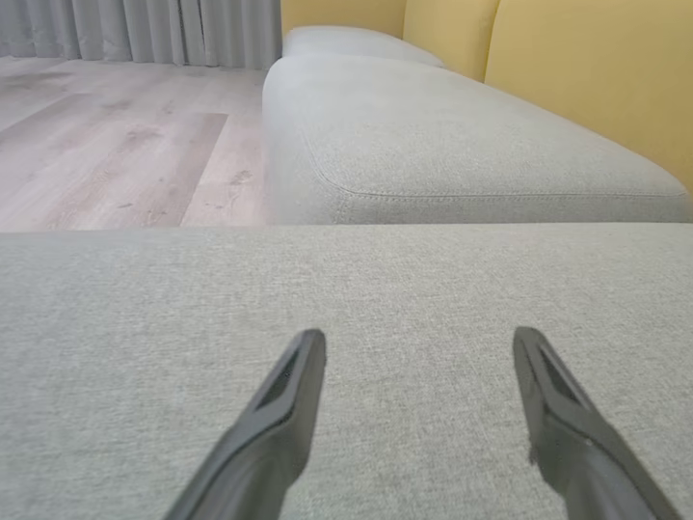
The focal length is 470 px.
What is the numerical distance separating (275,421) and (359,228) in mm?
275

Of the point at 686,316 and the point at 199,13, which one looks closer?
the point at 686,316

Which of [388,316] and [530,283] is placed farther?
[530,283]

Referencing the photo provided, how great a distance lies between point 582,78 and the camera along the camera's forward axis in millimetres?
972

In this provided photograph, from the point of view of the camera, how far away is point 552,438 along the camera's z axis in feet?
0.24

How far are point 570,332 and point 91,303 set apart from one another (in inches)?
8.84

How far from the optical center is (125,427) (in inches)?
6.42

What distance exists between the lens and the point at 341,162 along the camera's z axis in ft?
1.90

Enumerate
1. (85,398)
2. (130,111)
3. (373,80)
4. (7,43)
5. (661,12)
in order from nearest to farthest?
(85,398), (661,12), (373,80), (130,111), (7,43)

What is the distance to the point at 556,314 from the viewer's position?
22.4cm

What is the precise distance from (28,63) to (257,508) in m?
3.66

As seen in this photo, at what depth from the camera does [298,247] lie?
0.987 ft

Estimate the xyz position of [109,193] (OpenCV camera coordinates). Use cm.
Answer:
(-61.8, -17.1, 135.1)

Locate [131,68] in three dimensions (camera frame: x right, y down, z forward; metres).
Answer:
(-1.279, -1.149, 3.124)

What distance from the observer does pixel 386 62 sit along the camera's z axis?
49.17 inches

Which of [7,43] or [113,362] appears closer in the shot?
[113,362]

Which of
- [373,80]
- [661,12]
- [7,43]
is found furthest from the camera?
[7,43]

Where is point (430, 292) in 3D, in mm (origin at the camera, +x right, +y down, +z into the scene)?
(44, 17, 243)

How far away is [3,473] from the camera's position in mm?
148

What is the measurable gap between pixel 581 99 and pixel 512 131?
0.42 m

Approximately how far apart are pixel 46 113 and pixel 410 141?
1.93m

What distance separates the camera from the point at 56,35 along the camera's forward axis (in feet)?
10.59

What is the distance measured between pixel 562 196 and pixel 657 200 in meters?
0.16
